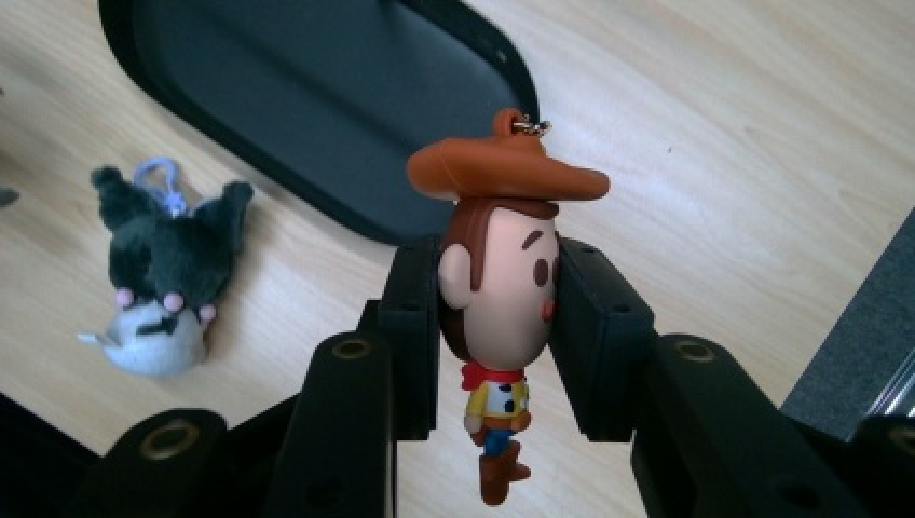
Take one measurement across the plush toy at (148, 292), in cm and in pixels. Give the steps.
Physical size ≈ 13.3 cm
Edges: (131, 370), (175, 169)
Size in pixels = √((175 - 131)² + (370 - 169)²) = 206 px
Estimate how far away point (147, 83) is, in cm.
30.4
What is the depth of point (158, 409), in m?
0.32
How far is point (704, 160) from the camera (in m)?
0.31
